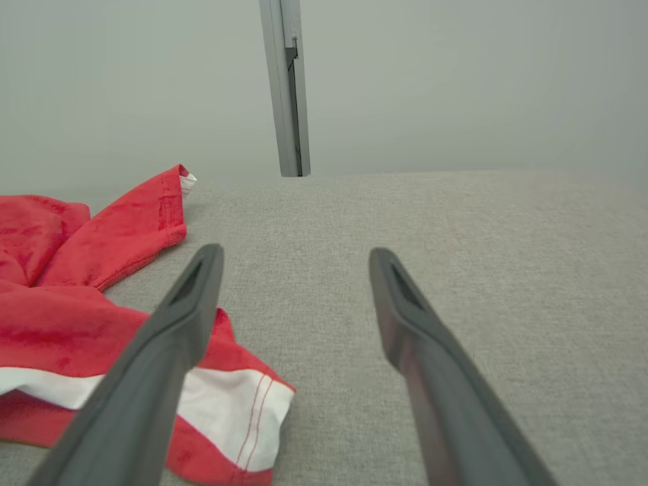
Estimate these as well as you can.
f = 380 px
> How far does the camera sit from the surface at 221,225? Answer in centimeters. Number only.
35.2
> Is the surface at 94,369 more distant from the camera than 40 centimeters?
no
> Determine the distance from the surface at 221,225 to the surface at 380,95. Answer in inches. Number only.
17.9
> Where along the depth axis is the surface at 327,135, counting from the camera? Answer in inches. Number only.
28.4
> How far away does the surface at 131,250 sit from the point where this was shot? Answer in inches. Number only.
11.7
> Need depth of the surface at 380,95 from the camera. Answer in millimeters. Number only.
674
